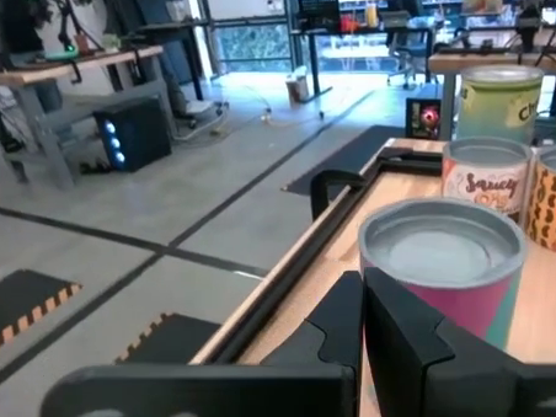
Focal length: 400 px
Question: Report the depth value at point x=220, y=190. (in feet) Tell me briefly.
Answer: That's 9 feet.

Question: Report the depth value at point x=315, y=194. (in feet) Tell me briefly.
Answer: That's 2 feet.

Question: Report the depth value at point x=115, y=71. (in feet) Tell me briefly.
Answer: That's 12 feet.

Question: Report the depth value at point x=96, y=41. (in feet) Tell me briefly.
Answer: That's 12 feet.

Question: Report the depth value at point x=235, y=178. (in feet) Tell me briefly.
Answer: That's 10 feet.

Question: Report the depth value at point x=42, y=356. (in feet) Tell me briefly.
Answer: That's 5 feet.

